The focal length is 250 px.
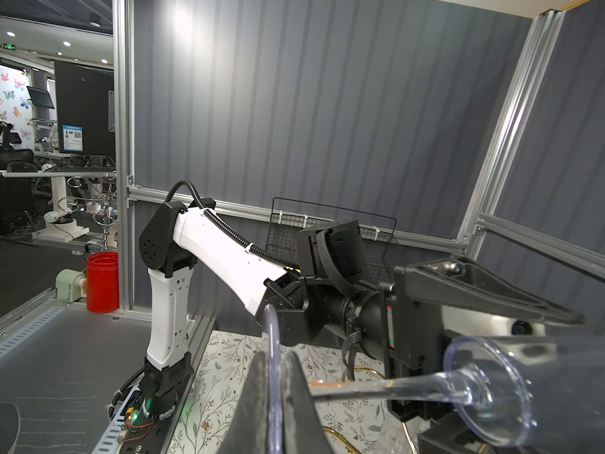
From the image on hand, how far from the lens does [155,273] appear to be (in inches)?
16.24

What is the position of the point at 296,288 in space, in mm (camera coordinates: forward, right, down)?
(313, -10, 71)

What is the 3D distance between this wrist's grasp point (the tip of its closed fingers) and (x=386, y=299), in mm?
137

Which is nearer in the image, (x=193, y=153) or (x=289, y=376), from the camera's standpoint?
(x=289, y=376)

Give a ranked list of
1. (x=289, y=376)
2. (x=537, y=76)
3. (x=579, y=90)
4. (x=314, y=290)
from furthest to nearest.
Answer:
(x=537, y=76) → (x=579, y=90) → (x=314, y=290) → (x=289, y=376)

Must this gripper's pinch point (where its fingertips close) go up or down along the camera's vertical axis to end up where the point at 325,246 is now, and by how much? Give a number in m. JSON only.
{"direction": "up", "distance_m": 0.030}

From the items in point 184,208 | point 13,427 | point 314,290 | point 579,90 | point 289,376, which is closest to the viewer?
point 289,376

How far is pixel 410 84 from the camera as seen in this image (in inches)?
27.25

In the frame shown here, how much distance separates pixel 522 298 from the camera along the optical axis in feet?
0.55

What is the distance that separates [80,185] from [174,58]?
2.503 ft

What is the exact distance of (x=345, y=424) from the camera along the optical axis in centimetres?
61.7

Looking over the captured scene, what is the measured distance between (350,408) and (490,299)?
2.062 feet

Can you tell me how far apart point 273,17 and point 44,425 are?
96.8 centimetres

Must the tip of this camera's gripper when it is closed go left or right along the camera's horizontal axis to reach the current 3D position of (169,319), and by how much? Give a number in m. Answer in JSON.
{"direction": "left", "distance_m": 0.233}

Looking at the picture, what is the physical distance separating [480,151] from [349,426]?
75.6 centimetres

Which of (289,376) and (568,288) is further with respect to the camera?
(568,288)

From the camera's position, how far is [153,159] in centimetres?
68.5

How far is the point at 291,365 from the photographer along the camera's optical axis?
3.29 inches

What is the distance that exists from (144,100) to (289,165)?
0.43 meters

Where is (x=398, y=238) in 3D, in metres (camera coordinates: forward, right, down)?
(0.793, 0.280, 0.030)

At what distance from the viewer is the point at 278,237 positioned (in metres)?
0.76

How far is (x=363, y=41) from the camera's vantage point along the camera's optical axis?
652mm

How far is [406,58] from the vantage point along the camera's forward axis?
674mm

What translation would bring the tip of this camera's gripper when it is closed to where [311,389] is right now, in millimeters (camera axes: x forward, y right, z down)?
(24, 14, 21)

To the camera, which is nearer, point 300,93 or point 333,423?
point 333,423

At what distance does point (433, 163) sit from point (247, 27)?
605 millimetres

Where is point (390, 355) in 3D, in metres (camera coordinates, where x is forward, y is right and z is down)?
(0.207, 0.067, 0.093)
